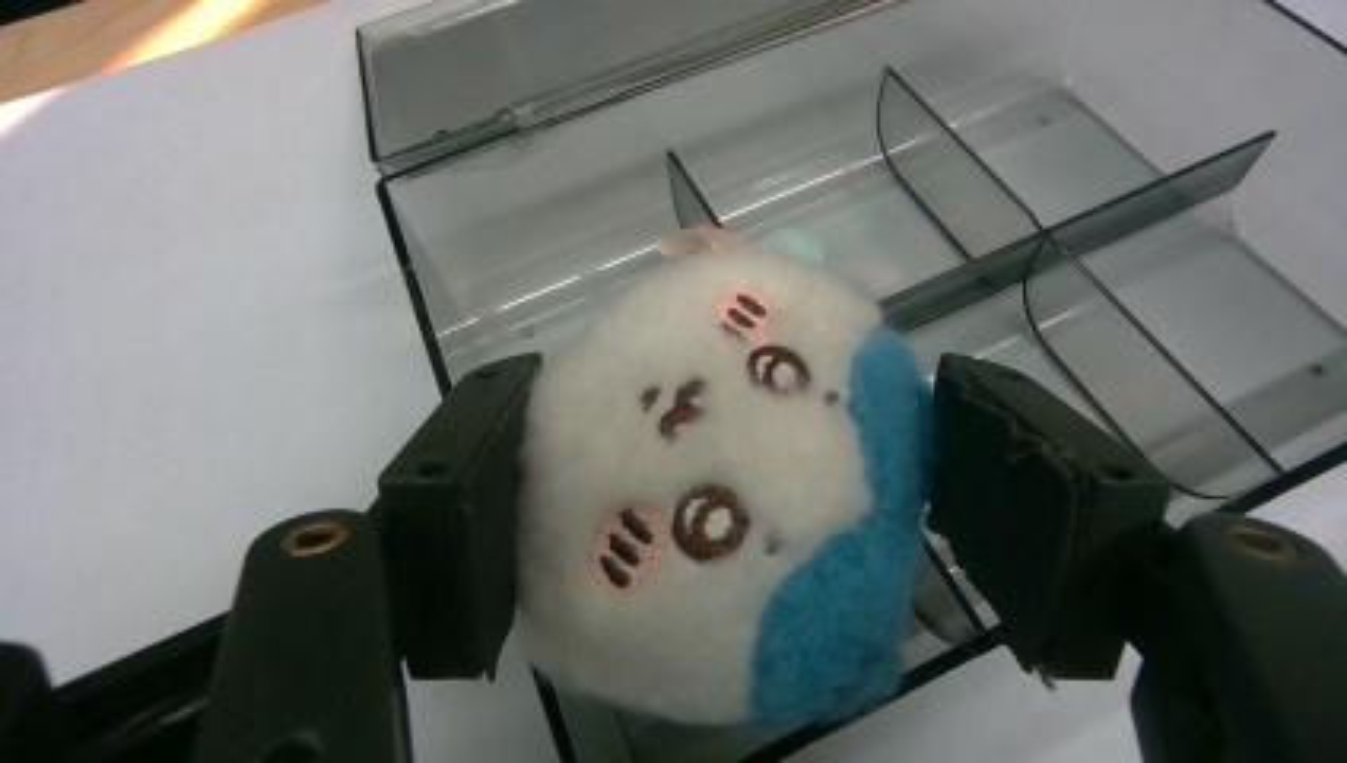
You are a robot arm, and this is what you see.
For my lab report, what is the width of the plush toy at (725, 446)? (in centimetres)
4.6 centimetres.
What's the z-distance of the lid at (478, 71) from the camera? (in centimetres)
22.1 centimetres.
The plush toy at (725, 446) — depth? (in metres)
0.073 metres.
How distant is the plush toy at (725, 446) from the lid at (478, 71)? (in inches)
7.7 inches.
